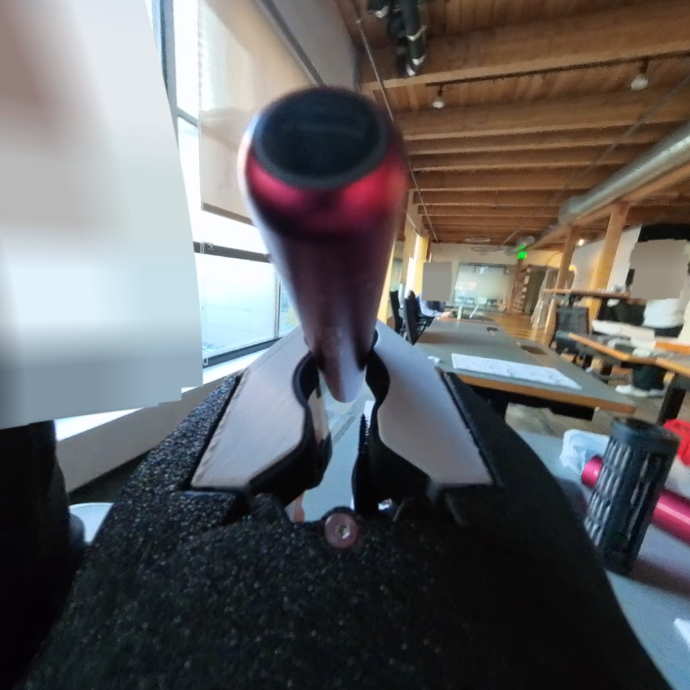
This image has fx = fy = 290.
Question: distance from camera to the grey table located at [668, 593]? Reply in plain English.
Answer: From the viewpoint of this photo, the grey table located at [668, 593] is 13 inches away.

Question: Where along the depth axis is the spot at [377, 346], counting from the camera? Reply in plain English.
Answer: Measured from the camera, the spot at [377, 346] is 4 inches away.

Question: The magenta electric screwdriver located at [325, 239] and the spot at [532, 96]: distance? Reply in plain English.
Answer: The 3D distance between the magenta electric screwdriver located at [325, 239] and the spot at [532, 96] comes to 203 inches.

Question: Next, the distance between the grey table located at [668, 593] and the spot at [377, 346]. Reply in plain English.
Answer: A straight line from the grey table located at [668, 593] to the spot at [377, 346] would be 20 inches long.

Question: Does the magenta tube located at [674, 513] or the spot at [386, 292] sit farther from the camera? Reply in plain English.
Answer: Between the spot at [386, 292] and the magenta tube located at [674, 513], the one that lies farther from the camera is the spot at [386, 292].

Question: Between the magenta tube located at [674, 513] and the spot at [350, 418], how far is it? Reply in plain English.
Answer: The vector from the spot at [350, 418] to the magenta tube located at [674, 513] has a length of 21 inches.

